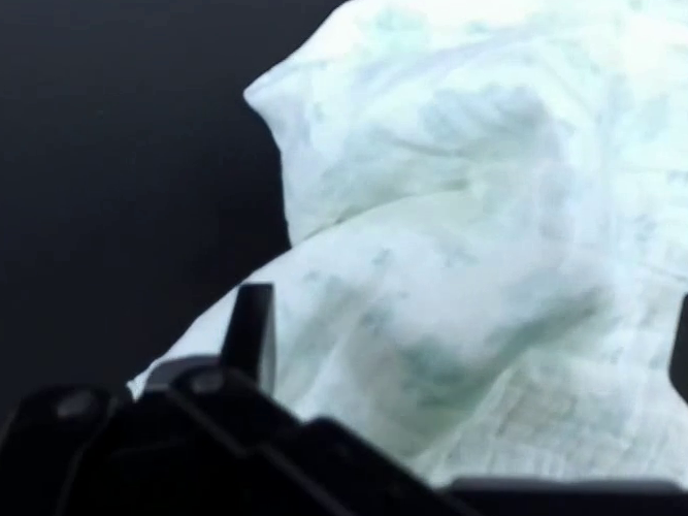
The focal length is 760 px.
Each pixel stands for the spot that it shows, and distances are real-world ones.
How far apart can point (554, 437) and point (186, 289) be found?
110mm

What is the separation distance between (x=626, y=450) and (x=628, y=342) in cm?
2.9

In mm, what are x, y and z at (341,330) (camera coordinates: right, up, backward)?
(0, -16, -170)

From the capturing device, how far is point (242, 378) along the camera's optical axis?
11.9cm

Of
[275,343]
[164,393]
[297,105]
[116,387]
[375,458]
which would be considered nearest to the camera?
[375,458]

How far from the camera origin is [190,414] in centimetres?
10.9

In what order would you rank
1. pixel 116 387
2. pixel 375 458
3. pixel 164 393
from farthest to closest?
pixel 116 387
pixel 164 393
pixel 375 458

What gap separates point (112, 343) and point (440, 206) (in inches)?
4.36

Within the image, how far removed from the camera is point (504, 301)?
17.2 centimetres

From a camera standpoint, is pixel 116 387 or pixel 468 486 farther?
pixel 116 387

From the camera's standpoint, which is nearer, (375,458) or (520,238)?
(375,458)

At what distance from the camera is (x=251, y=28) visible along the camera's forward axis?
197 millimetres

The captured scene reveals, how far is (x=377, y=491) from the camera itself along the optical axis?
0.286 ft

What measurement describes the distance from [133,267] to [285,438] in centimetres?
13.4

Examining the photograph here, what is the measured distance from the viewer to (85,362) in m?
0.228

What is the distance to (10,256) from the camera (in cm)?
21.6

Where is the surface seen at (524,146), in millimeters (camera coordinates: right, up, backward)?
(41, 26, -174)

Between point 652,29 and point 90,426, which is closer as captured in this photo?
point 90,426

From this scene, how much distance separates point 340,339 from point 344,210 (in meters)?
0.032

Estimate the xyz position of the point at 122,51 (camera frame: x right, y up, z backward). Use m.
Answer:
(-0.059, 0.055, -0.198)

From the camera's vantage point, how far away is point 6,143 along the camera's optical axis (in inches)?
8.08

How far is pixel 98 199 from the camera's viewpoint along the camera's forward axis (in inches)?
8.30

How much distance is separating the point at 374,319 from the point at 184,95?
83 millimetres
